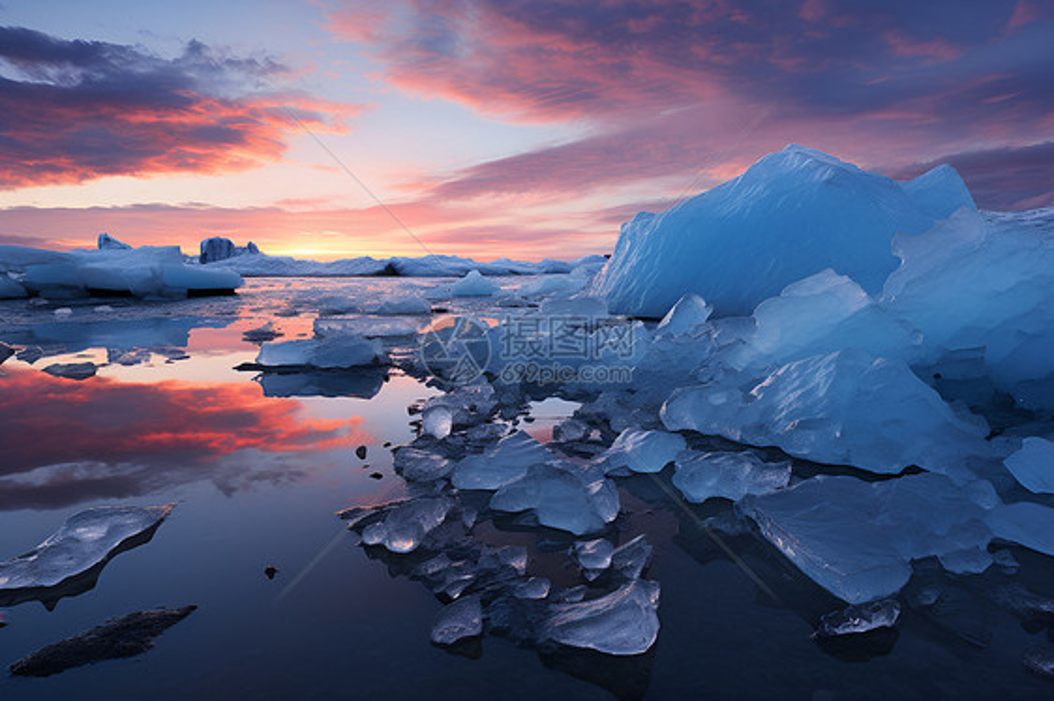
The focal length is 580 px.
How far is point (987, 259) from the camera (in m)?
3.42
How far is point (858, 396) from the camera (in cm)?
279.9
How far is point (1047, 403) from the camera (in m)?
3.26
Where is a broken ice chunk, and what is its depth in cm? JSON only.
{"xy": [839, 418], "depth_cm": 278.1}
